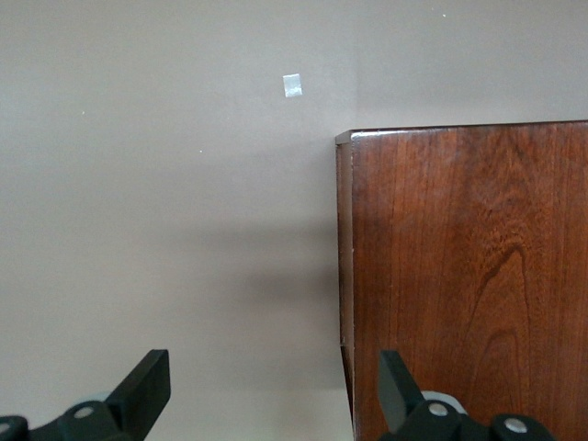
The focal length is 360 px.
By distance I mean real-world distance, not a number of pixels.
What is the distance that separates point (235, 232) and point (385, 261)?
0.916ft

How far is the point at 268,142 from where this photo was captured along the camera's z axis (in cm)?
52.5

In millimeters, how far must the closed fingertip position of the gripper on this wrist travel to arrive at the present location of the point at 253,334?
445

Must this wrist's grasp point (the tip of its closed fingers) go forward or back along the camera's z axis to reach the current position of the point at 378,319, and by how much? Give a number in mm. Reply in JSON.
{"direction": "forward", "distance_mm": 190}

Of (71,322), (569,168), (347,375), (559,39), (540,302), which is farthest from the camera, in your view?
(71,322)

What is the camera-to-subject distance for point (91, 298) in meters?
0.581

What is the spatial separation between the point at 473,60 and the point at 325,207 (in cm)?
29.3

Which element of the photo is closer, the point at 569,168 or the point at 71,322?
the point at 569,168

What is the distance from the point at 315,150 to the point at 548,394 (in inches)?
15.89

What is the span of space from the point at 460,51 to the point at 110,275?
626mm

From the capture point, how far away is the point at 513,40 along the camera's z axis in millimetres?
489

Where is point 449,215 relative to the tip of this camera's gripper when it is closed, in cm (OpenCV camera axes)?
(15.3, -7.1, 16.7)

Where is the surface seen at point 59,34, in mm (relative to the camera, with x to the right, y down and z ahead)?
(-337, -270, 501)

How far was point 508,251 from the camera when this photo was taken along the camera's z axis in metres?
0.337

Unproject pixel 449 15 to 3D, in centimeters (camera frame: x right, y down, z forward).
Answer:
(21.0, -28.8, 48.5)

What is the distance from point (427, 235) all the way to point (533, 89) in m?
0.338

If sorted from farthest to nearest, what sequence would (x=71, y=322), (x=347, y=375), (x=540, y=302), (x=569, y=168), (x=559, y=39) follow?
(x=71, y=322), (x=559, y=39), (x=347, y=375), (x=540, y=302), (x=569, y=168)

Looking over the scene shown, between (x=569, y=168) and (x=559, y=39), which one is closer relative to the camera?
(x=569, y=168)

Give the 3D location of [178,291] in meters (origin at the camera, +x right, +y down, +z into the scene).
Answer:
(-0.191, 0.109, 0.575)

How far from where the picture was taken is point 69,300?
583 millimetres

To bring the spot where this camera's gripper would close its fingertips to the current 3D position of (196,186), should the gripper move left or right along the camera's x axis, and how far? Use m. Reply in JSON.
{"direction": "left", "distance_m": 0.143}

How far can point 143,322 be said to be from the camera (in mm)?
587

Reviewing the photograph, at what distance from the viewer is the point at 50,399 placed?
62.0 centimetres

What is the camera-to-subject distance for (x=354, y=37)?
1.618ft

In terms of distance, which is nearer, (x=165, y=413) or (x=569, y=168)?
(x=569, y=168)

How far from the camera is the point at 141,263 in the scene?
1.862 ft

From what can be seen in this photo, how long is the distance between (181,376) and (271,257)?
26.3 centimetres
